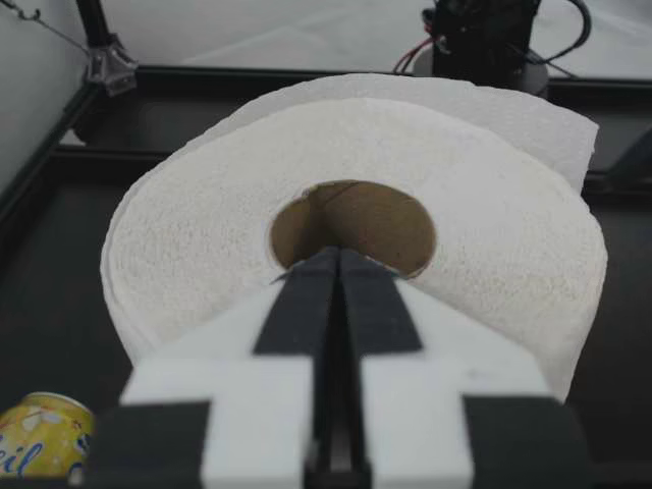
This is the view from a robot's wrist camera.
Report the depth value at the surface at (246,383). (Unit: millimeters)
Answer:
67
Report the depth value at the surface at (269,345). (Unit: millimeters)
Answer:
75
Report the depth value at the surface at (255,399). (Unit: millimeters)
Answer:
65
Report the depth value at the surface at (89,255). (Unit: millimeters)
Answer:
513
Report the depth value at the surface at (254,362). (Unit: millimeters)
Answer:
70
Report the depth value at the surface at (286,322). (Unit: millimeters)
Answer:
81
